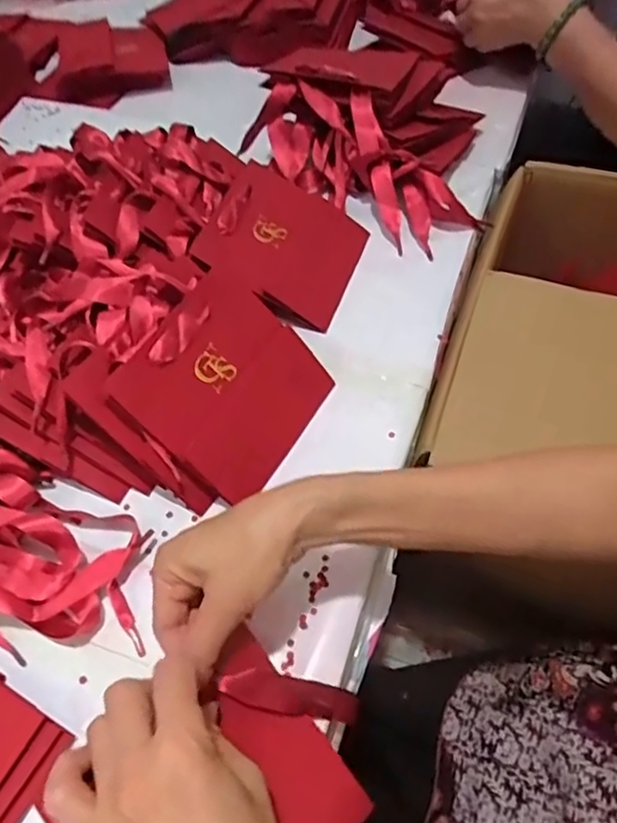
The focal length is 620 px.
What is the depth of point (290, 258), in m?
0.58
